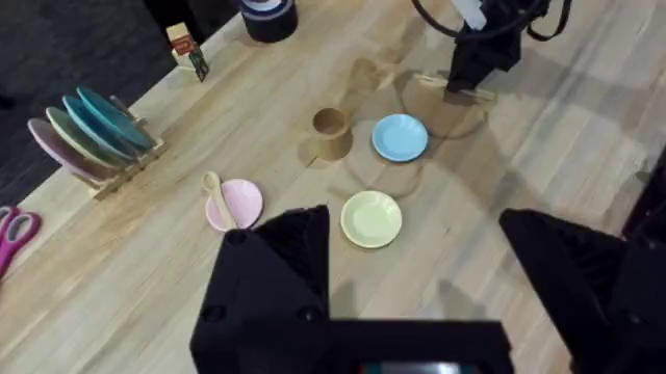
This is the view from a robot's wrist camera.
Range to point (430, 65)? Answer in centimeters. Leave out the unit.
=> 60.9
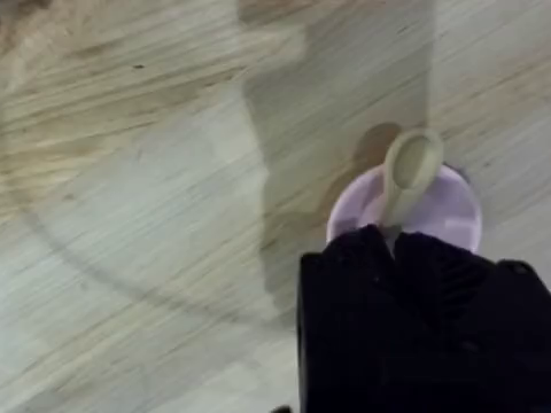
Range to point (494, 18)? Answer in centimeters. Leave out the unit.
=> 19.0
